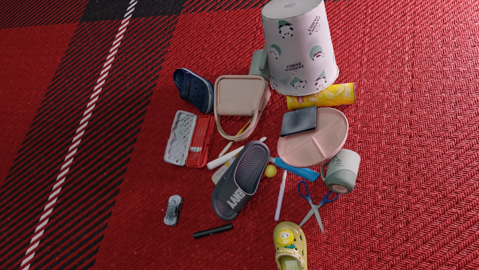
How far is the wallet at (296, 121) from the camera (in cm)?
109.4
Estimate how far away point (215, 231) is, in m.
1.061
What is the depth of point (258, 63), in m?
1.170
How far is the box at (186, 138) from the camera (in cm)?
121.8
